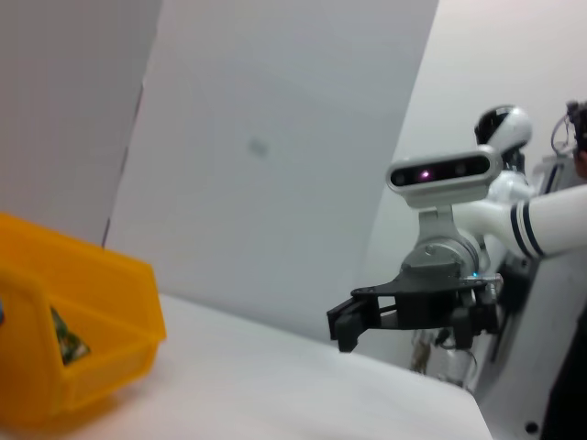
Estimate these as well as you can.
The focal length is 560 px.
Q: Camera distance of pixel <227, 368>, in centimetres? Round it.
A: About 64 cm.
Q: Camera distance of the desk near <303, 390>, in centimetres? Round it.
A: About 63 cm.
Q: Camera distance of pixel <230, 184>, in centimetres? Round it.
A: About 85 cm.
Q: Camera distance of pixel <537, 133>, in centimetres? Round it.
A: About 237 cm.
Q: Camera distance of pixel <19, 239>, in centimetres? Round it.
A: About 56 cm.
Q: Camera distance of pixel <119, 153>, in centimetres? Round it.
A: About 85 cm.
